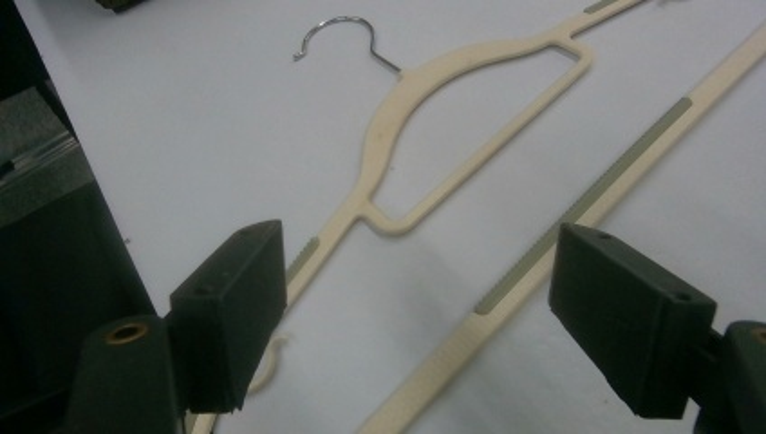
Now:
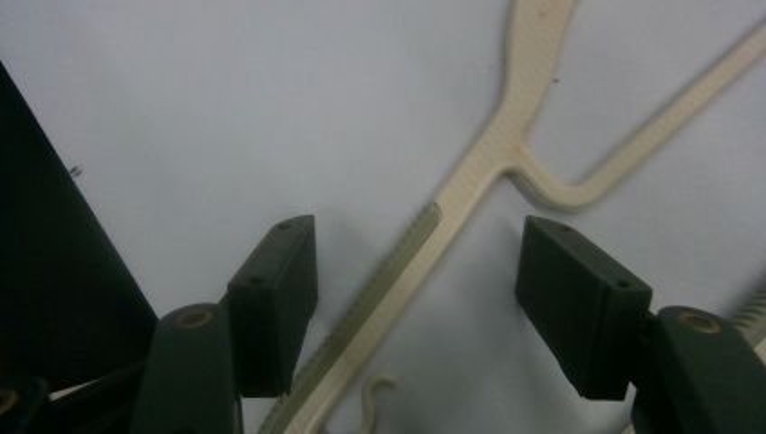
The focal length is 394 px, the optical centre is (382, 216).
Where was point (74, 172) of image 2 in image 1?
[127, 241]
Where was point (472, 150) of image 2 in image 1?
[339, 208]
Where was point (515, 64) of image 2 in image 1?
[365, 162]
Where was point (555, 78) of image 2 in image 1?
[389, 167]
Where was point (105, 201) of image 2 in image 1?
[140, 255]
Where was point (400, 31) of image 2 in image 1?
[305, 153]
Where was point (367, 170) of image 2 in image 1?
[283, 225]
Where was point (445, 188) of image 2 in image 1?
[323, 229]
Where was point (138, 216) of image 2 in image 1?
[156, 261]
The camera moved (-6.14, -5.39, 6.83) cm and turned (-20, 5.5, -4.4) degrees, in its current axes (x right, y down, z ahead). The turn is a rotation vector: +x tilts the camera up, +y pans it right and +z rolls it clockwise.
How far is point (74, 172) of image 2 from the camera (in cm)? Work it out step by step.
In image 1: (127, 241)
Lens distortion: small
Without the rotation = (127, 241) rotated by (20, -5.5, 4.4) degrees = (58, 72)
Parallax in y = 72 − 172 = -100 px
Pixels from centre = 72 − 216 = -144 px
Depth = (focal length × move down − pixels from centre × move ahead) / parallax = (394 × (-5.39) − (-144) × 6.83) / (-100) = (-2123.66 − (-983.52)) / (-100) = -1140.14 / (-100) = 11.4 cm
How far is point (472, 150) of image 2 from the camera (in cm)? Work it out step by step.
In image 1: (339, 208)
Lens distortion: small
Without the rotation = (339, 208) rotated by (20, -5.5, 4.4) degrees = (302, 57)
Parallax in x = 302 − 472 = -170 px
Pixels from centre = 302 − 382 = -80 px
Depth = (focal length × move right − pixels from centre × move ahead) / parallax = (394 × (-6.14) − (-80) × 6.83) / (-170) = (-2419.16 − (-546.4)) / (-170) = -1872.76 / (-170) = 11.0 cm
